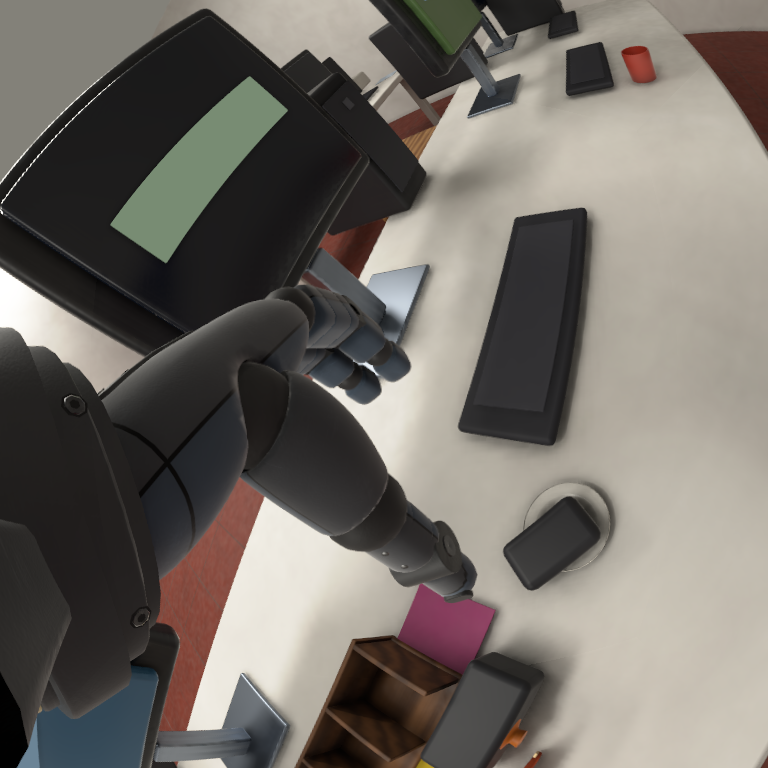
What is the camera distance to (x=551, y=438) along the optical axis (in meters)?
0.44

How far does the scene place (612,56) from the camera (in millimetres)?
729

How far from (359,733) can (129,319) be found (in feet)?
2.04

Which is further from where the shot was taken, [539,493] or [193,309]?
[193,309]

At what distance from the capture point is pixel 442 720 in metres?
0.30

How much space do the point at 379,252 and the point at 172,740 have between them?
120.1 cm

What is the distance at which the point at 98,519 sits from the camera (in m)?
0.03

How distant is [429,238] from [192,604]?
2661 mm

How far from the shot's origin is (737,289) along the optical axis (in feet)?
1.14

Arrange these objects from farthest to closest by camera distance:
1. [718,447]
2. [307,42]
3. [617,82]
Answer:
[307,42] → [617,82] → [718,447]

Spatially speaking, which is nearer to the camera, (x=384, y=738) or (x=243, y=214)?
(x=384, y=738)

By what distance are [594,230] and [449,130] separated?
82.3 cm

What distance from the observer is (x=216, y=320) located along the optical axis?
83 millimetres

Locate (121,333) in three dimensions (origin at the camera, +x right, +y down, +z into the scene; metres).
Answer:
(-0.360, -0.069, 0.423)

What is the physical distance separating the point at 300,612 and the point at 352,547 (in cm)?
63.9

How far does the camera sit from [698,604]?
0.25m

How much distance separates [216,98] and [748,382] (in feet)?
2.81

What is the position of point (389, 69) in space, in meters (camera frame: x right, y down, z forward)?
(0.061, -3.506, 3.142)

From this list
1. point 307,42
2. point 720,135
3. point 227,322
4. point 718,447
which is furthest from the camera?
point 307,42

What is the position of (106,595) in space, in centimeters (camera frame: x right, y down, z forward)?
(-3.2, 2.4, 2.9)

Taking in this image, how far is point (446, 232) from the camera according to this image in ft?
2.67

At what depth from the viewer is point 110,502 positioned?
1.42 inches

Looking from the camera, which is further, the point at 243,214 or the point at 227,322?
the point at 243,214
